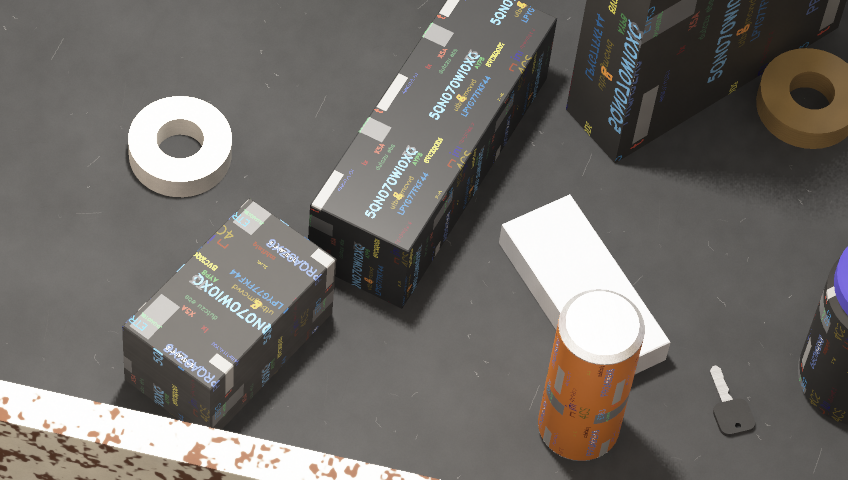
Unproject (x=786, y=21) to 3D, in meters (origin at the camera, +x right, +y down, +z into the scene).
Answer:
(0.249, -0.150, 1.987)

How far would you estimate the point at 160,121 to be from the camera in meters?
1.953

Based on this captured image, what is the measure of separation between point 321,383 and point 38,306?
0.193 meters

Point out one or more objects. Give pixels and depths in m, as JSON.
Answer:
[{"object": "can", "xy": [590, 374], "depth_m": 1.759}]

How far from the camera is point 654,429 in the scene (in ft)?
6.149

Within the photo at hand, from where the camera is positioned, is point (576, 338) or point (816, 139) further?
point (816, 139)

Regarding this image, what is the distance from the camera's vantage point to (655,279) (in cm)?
193.5

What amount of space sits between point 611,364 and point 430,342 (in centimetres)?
18.5

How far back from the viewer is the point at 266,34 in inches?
79.55

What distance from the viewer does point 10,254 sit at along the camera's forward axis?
1.912 meters

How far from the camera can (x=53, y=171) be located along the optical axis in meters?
1.949

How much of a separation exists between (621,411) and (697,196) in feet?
0.706

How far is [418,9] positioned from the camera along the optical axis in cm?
204.1

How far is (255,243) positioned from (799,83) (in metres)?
0.424

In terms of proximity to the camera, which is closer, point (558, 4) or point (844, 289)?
point (844, 289)

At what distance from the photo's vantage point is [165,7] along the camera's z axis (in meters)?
2.027

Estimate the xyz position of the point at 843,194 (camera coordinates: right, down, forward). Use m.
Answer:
(0.287, -0.031, 1.981)

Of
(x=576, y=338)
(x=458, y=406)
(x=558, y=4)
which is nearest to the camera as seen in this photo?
(x=576, y=338)
